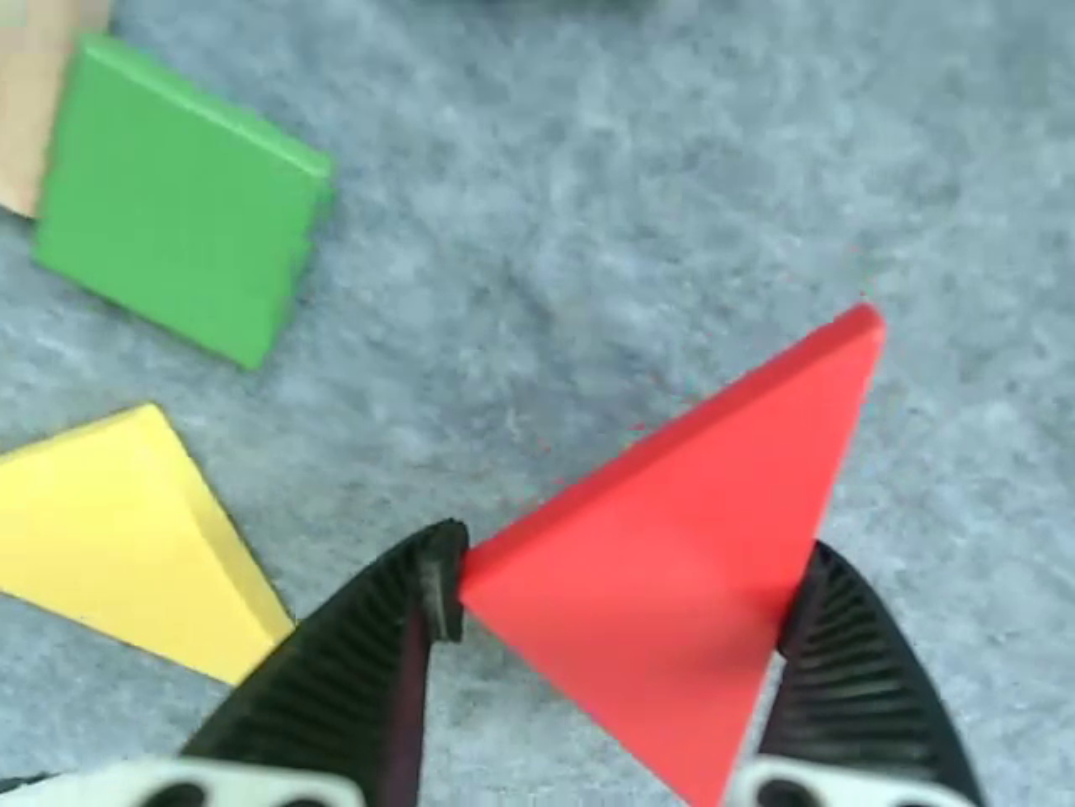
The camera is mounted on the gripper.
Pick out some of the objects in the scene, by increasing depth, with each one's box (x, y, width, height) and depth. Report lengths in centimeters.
- light wooden block: [0, 0, 113, 217]; 9.8 cm
- green block: [35, 35, 298, 333]; 10.7 cm
- yellow triangular block: [0, 405, 294, 279]; 13.4 cm

